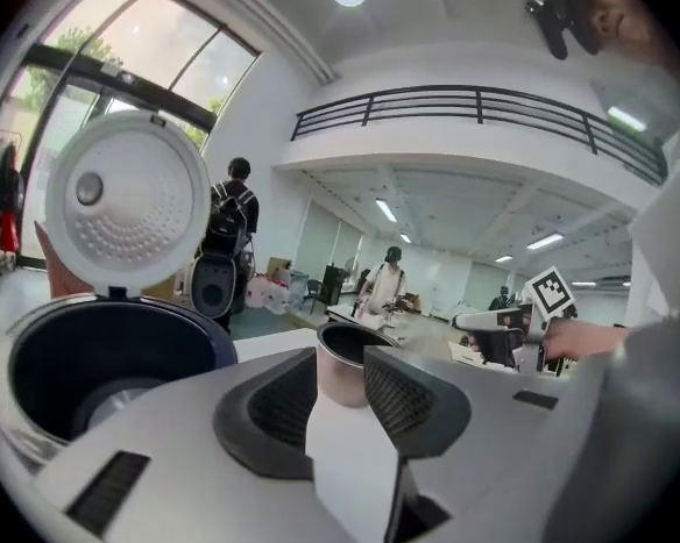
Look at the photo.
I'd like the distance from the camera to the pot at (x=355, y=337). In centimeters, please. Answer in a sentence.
The distance from the camera to the pot at (x=355, y=337) is 55.4 cm.
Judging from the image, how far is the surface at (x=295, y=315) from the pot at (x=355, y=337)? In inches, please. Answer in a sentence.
The distance of the surface at (x=295, y=315) from the pot at (x=355, y=337) is about 101.6 in.
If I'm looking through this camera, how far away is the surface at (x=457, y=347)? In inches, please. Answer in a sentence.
The surface at (x=457, y=347) sits 65.8 in from the camera.
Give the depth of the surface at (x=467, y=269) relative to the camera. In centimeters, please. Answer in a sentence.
Along the camera's viewing axis, the surface at (x=467, y=269) is 499.9 cm out.
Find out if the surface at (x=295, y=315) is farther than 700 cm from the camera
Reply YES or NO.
NO
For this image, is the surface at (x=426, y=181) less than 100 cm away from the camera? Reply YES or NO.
NO
